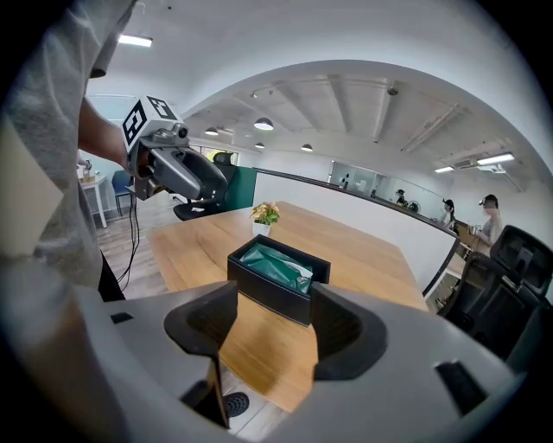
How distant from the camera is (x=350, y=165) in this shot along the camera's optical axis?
17.530 ft

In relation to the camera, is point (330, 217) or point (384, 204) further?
point (330, 217)

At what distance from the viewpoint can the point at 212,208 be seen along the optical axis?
1.495 metres

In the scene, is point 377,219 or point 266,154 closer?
point 377,219

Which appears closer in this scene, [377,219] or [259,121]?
[377,219]

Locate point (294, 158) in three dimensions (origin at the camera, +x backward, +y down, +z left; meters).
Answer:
(-6.063, -2.952, -0.771)

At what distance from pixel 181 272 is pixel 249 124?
665.2cm

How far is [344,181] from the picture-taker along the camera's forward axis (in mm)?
5653

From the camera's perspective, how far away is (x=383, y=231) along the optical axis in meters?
0.804

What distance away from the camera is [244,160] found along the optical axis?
6155 mm

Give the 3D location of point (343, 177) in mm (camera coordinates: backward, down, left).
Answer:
(-5622, -1927, -3049)

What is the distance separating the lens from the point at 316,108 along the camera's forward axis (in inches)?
154.27

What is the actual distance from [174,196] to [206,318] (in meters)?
4.013

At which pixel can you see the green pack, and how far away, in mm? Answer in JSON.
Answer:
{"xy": [275, 263], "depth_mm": 276}

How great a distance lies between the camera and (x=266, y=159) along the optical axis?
21.318 ft

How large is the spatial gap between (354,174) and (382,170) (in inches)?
48.80

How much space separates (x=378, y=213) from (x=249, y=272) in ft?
3.186

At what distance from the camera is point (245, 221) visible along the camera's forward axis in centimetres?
64.9
